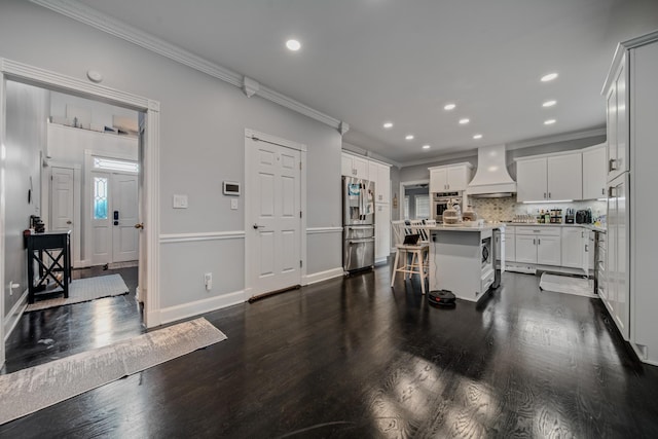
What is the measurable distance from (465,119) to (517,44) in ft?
6.63

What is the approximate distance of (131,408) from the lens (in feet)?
4.70

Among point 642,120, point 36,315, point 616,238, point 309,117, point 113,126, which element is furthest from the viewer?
point 113,126

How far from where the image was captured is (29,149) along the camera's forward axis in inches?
133

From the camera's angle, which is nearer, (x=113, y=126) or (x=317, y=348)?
(x=317, y=348)

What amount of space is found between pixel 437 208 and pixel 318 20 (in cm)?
538

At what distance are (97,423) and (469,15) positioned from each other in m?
3.77

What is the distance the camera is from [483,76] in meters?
3.15

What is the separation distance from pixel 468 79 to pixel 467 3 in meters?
1.33

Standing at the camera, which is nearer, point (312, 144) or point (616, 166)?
point (616, 166)

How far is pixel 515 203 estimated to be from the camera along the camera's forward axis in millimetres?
5902

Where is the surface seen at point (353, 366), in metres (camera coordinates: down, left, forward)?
(1.04, -0.17, 1.82)

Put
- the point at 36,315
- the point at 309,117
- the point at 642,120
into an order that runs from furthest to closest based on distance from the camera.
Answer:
1. the point at 309,117
2. the point at 36,315
3. the point at 642,120

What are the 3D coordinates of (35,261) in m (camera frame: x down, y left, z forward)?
(0.65, 4.53, 3.96)

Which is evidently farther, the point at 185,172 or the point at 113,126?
the point at 113,126

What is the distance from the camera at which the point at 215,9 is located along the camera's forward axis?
214cm

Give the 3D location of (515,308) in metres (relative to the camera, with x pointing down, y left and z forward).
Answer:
(1.03, -2.15, 2.96)

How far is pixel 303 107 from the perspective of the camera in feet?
12.9

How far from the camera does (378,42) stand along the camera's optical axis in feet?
8.31

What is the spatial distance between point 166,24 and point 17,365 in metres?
2.93

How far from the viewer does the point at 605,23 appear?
89.7 inches

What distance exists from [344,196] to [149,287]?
3.22 m

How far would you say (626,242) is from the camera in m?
1.95
